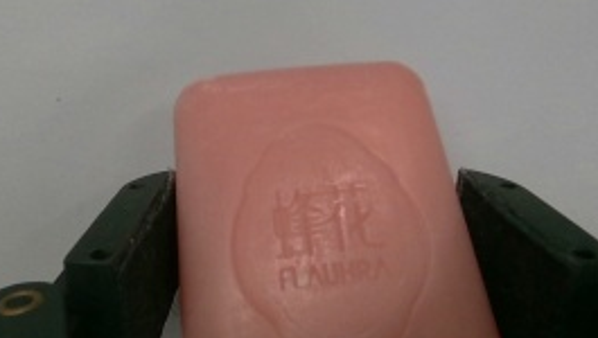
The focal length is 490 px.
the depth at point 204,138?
about 0.082m
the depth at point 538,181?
about 0.121m
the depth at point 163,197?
about 0.084m
